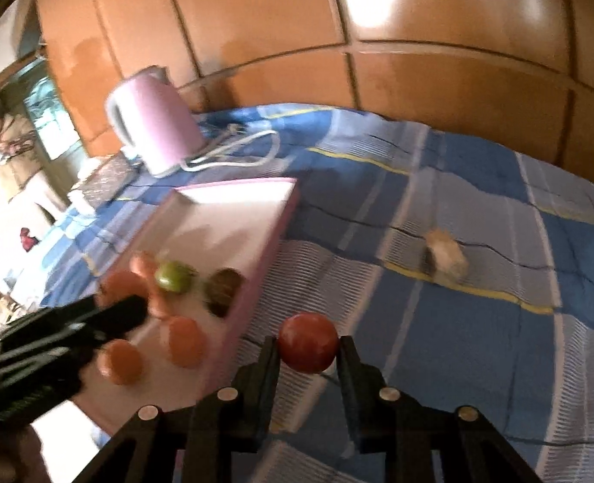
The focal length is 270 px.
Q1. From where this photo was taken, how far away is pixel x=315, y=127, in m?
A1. 0.465m

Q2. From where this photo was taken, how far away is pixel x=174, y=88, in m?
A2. 0.443m

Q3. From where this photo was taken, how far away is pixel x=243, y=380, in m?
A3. 0.083m

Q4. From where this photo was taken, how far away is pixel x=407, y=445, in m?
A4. 0.047m

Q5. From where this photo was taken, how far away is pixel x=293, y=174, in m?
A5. 0.348m

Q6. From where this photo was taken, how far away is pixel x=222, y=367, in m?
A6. 0.162m

